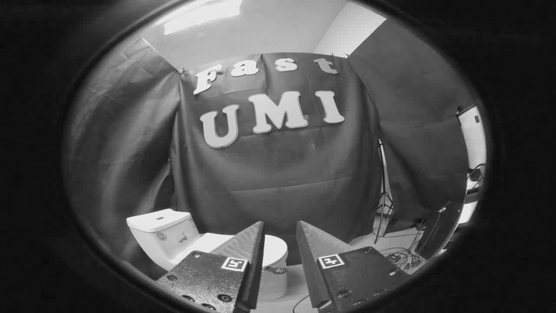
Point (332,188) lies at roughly 74.7 centimetres from the camera.
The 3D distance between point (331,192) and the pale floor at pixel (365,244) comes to 61.6 centimetres.
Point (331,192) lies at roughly 74.4 centimetres from the camera.
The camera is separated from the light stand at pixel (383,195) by 81.3 centimetres.
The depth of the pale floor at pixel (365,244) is 71.3 centimetres.
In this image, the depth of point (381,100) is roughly 78.4 centimetres.
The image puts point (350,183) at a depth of 75.4 centimetres.
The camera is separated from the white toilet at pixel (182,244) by 33.6 centimetres.
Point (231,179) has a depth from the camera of 75.1 centimetres.
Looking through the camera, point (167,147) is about 73.0 centimetres away.
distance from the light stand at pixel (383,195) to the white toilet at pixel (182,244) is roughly 125.4 centimetres
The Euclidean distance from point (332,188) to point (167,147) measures 112.2 centimetres.
